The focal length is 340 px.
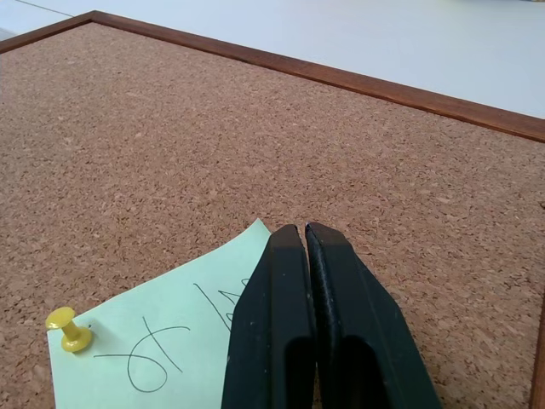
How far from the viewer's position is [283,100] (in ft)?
0.605

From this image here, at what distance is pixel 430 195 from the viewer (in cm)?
13.2

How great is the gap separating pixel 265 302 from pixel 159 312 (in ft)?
0.162

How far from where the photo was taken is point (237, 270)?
0.361ft

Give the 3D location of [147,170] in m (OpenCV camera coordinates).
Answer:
(-0.053, -0.015, 0.148)

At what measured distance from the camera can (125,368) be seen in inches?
3.56

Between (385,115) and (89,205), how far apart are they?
0.477 feet

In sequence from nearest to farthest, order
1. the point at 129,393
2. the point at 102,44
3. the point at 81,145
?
1. the point at 129,393
2. the point at 81,145
3. the point at 102,44

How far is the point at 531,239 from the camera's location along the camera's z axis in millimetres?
116

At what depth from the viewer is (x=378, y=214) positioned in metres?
0.126

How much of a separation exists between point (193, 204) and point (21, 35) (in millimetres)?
256

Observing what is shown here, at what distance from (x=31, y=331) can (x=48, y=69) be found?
19.9 centimetres

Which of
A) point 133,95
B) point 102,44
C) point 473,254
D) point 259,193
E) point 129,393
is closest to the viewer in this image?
point 129,393

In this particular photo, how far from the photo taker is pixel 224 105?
18.4 cm

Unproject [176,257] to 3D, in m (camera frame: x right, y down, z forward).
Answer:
(-0.031, 0.019, 0.116)

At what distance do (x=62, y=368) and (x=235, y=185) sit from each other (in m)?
0.084

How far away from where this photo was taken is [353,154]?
0.151m

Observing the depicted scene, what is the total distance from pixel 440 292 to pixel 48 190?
6.13 inches

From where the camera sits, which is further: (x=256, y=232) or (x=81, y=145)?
(x=81, y=145)

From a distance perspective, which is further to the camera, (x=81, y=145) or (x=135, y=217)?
(x=81, y=145)

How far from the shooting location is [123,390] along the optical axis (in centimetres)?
8.6

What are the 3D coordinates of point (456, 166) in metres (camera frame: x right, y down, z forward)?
(0.082, -0.016, 0.143)
